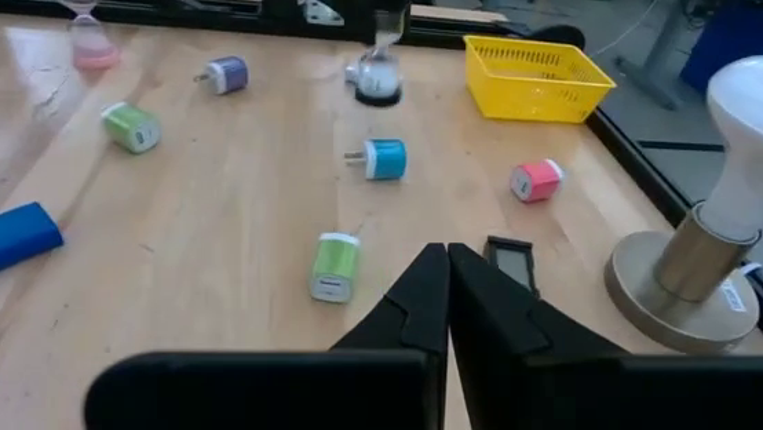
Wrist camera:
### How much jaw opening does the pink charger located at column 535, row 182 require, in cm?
Close to 4.6 cm.

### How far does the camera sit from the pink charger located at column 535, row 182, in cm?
The pink charger located at column 535, row 182 sits about 38.2 cm away.

